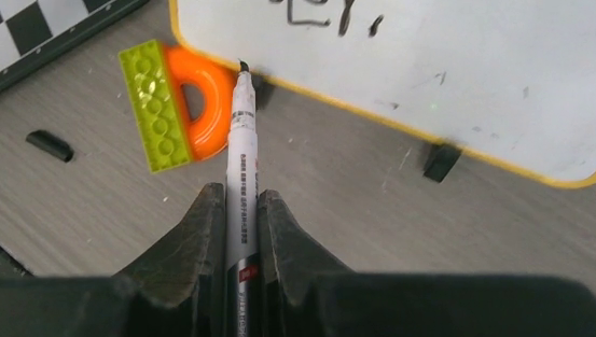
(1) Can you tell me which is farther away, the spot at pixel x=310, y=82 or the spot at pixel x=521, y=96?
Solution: the spot at pixel x=310, y=82
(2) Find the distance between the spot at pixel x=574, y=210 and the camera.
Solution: approximately 0.341 m
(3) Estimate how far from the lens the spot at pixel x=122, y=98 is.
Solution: approximately 0.374 m
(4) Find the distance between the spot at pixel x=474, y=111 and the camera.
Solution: approximately 0.295 m
